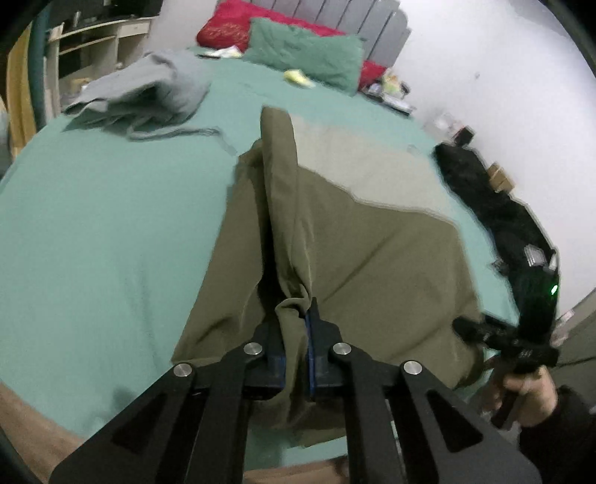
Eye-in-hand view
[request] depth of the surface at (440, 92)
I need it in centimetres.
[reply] Maybe 148.8 cm.
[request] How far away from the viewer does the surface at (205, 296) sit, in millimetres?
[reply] Roughly 140 mm.
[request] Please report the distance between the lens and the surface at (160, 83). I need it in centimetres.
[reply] I'd estimate 23.3 cm.
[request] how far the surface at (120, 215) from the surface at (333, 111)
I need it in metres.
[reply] Approximately 0.642 m.
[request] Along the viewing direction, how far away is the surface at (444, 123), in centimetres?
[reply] The depth is 171.1 cm.
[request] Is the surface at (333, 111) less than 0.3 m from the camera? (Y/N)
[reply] N.
